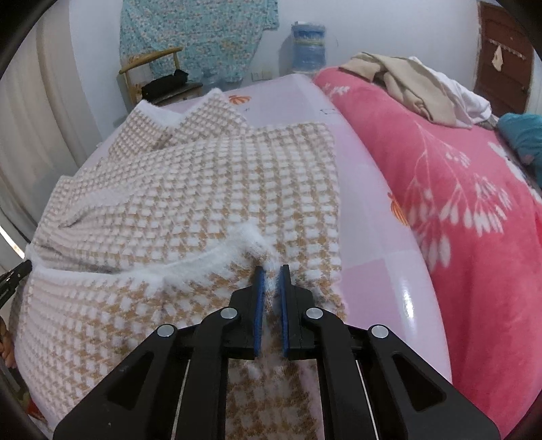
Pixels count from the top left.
Which of pixel (320, 238) or pixel (117, 114) is the shorter distance from the camera?
(A) pixel (320, 238) (B) pixel (117, 114)
A
Which sits in front relative to the camera, pixel (308, 319) or pixel (251, 91)?
(A) pixel (308, 319) (B) pixel (251, 91)
A
Now find how far pixel (320, 238) is from pixel (308, 319).
(A) 0.134 m (B) 0.031 m (C) 0.065 m (D) 0.015 m
C
